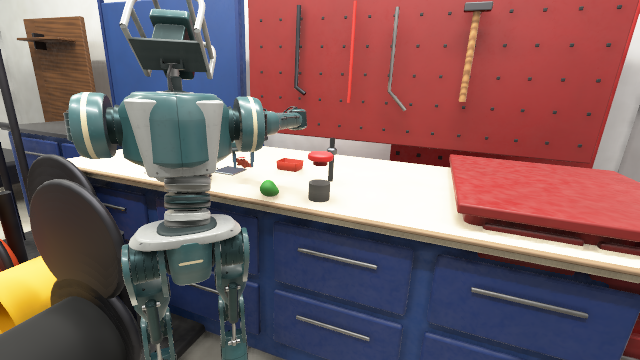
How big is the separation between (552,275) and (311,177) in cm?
105.8

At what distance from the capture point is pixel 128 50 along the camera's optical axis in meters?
3.597

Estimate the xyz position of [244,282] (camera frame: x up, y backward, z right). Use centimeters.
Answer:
(-37.2, -111.2, -27.4)

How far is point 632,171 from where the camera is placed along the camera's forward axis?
2489 millimetres

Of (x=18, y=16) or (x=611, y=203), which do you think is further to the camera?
(x=18, y=16)

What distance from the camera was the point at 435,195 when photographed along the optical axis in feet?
4.604

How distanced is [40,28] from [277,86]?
3967mm

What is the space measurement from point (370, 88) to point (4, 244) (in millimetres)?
2574

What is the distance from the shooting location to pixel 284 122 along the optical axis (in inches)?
44.67

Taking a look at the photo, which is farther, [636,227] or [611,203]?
[611,203]

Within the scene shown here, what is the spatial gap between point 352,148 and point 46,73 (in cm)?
448.2

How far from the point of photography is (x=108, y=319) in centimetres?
131.8

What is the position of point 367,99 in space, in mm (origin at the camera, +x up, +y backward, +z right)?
(623, -2372, 367)

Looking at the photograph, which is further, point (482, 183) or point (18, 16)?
point (18, 16)

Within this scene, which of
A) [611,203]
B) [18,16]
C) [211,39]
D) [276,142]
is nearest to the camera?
[611,203]

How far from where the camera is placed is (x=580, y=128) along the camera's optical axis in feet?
6.406

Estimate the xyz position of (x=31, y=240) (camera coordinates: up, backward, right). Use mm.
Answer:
(-503, -2550, -2400)

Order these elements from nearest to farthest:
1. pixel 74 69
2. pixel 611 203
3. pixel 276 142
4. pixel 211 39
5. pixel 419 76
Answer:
pixel 611 203 < pixel 419 76 < pixel 211 39 < pixel 276 142 < pixel 74 69

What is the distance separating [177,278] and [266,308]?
72.1cm

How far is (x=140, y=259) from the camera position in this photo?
0.857m

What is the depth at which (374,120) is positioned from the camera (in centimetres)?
239.4

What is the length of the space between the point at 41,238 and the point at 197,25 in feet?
4.111

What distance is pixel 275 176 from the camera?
159.5 centimetres
